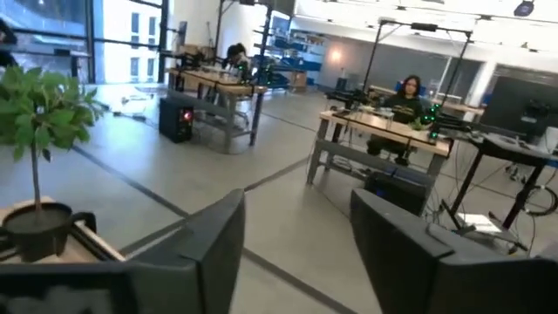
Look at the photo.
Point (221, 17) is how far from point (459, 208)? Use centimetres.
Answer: 427.0 cm
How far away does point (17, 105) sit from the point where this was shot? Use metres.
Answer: 0.489 m
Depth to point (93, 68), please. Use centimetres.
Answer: 434.3 cm
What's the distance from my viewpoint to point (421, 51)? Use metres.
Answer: 4.001 m
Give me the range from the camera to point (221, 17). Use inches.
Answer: 179.2 in
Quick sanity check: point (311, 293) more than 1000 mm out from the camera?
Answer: Yes
